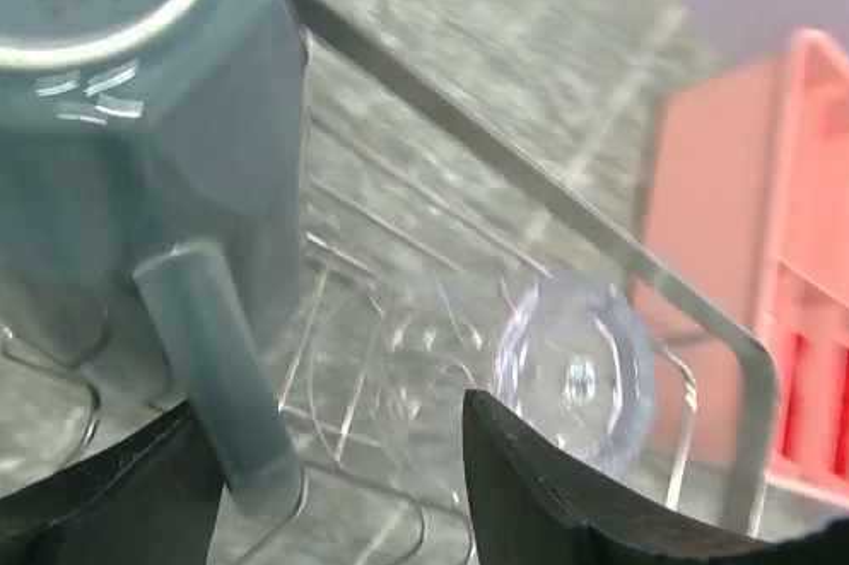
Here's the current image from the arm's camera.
> How should the gripper move sideways to get away from the dish rack located at 540,258: to the left or to the right?
Left.
> Must the gripper travel right to line up horizontally with the grey-blue mug located at 64,120, which stays where it is?
No.
> Does a forward translation of 0.1 m carry the gripper's fingertips past the point level with the dish rack located at 540,258?
No.
> Benchmarked against the grey-blue mug located at 64,120, is the dish rack located at 540,258 farther or closer from the viewer's standpoint?
Farther.
